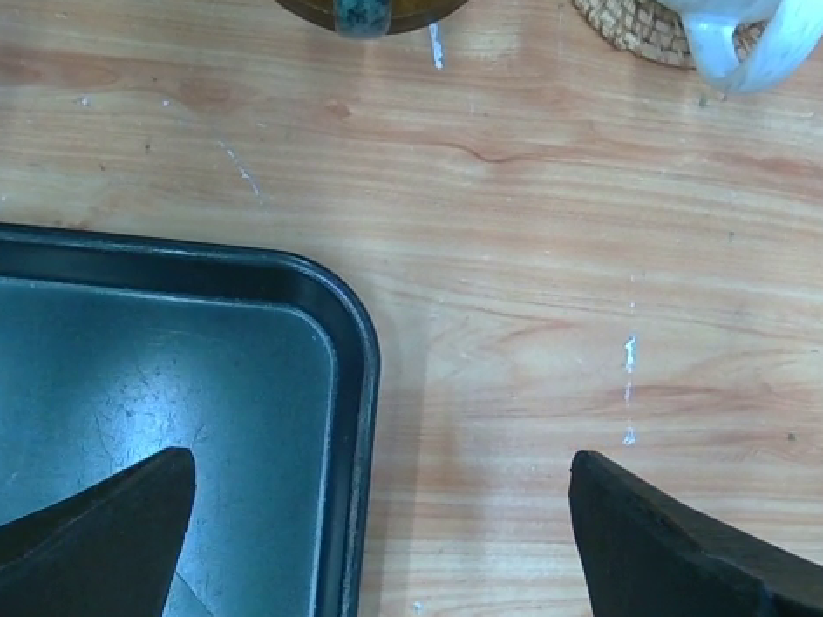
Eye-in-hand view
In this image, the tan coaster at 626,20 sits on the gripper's right.
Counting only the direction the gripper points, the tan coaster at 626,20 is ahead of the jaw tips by 7 in.
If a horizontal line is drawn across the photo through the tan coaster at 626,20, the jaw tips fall below it.
